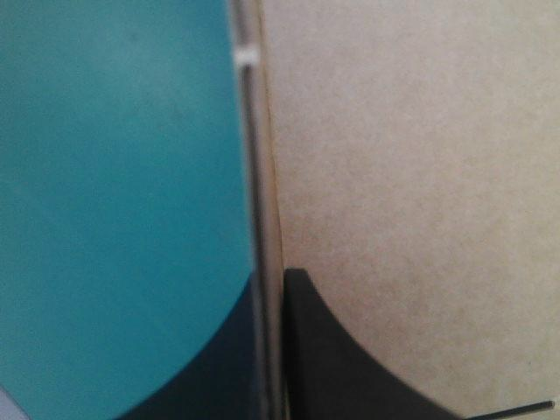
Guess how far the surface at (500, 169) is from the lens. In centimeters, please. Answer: 19.8 cm
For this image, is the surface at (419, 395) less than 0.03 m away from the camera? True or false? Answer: False
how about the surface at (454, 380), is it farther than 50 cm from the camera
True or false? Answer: False
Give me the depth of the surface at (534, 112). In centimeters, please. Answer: 18.8 cm
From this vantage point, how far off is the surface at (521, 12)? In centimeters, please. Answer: 18.1 cm
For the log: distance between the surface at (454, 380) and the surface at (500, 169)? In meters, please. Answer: 0.115 m
